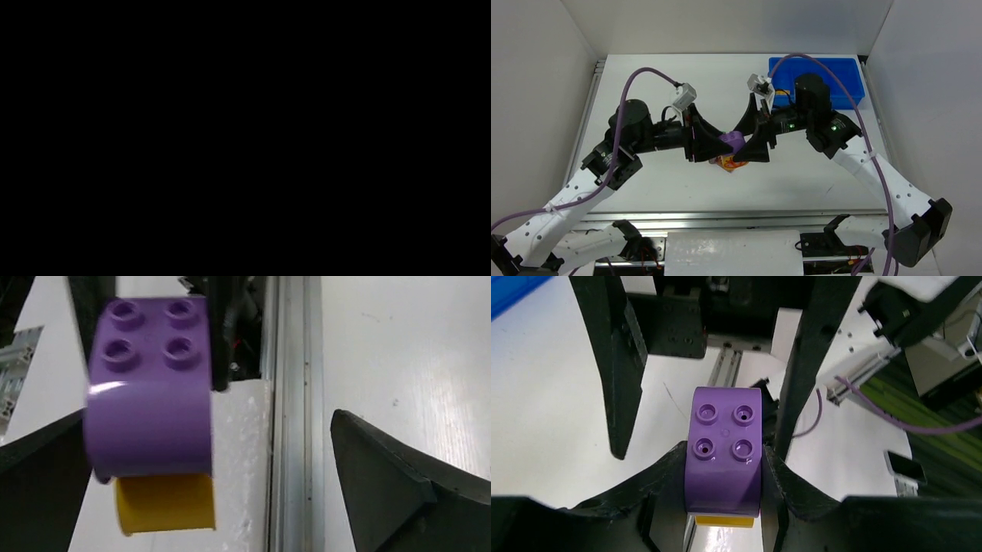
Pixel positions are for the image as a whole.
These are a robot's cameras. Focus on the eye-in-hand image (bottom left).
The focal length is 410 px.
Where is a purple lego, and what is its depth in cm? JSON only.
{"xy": [153, 400], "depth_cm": 10.4}
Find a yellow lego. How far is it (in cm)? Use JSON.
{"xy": [166, 502], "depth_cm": 12.8}
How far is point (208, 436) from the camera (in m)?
0.105
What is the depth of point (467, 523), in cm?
6.5
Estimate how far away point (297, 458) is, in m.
0.487
